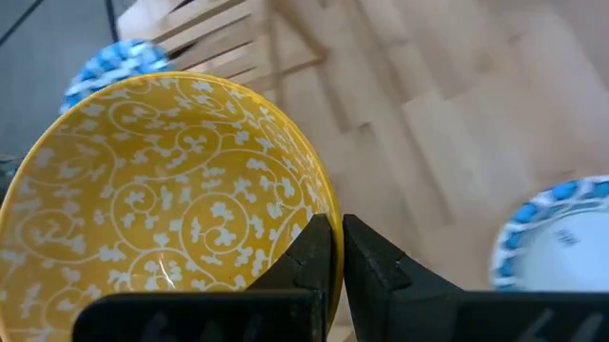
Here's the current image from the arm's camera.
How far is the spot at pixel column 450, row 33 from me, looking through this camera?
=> Estimated at 36.5 centimetres.
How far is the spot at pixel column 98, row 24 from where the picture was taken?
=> Its depth is about 211.8 centimetres.
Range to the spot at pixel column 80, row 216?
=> Somewhere near 13.2 centimetres.
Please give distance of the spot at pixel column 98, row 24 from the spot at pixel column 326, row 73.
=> I'd say 241.8 centimetres.
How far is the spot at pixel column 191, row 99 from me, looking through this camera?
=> 12.2 centimetres or so.
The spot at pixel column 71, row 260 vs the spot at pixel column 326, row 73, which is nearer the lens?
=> The spot at pixel column 71, row 260 is closer to the camera.
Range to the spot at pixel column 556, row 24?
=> 32.0 centimetres from the camera.
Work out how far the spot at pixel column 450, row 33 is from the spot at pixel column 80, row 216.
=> About 40.2 centimetres.
